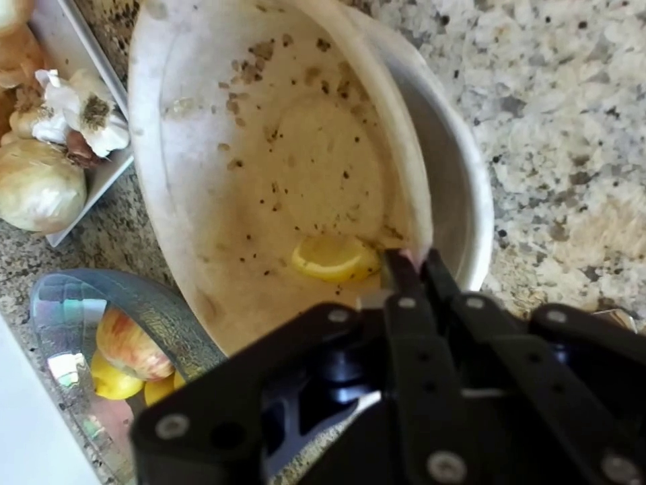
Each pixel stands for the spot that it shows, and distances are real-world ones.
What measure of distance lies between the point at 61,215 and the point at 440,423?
47.6 centimetres

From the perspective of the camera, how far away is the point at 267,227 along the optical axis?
0.262 m

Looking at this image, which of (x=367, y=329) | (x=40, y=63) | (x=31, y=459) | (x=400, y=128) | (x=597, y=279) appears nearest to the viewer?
(x=367, y=329)

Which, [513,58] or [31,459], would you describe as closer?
[513,58]

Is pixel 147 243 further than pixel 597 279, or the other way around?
pixel 147 243

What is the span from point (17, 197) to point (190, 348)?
0.217m

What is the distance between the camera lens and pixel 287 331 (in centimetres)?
11.3

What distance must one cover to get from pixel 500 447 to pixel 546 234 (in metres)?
0.207

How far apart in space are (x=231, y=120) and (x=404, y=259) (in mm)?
135

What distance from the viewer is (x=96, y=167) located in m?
0.475

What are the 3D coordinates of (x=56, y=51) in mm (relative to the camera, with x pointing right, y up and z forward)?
(-248, 177, 460)

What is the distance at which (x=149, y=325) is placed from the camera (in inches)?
14.34

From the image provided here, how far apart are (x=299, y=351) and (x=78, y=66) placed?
440mm

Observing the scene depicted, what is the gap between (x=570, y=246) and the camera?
0.259m

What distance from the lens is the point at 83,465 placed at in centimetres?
58.9

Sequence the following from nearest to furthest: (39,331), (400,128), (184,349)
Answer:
(400,128)
(184,349)
(39,331)

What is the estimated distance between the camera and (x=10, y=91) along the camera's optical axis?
1.643 ft

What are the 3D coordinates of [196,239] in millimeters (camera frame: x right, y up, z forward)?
(-68, 2, 263)

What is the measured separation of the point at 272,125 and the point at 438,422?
0.198 meters

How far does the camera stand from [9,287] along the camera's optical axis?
55.9 centimetres

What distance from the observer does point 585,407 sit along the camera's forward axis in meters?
0.081

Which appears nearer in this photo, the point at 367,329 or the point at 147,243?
the point at 367,329

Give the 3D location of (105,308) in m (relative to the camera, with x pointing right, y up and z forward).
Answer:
(-0.215, -0.065, 0.489)
